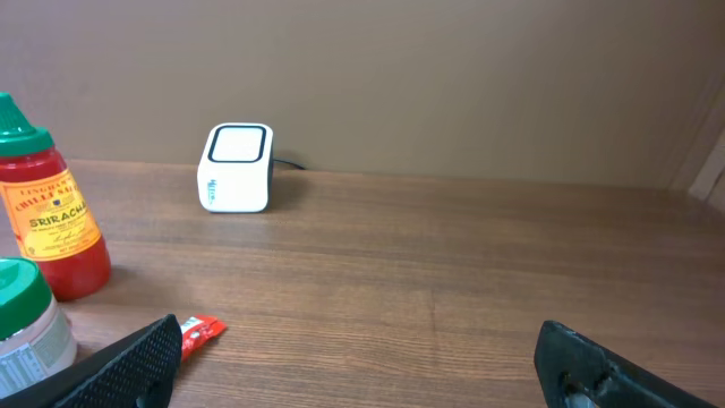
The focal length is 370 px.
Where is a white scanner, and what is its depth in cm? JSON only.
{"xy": [235, 164], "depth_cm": 47.6}
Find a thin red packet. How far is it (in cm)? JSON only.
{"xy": [202, 328], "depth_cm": 30.4}
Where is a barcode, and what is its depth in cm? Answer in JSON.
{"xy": [20, 370], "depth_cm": 23.7}
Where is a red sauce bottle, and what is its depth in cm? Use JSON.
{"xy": [59, 237], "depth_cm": 31.0}
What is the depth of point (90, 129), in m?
0.61
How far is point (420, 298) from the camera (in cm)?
36.3
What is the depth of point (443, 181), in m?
0.61
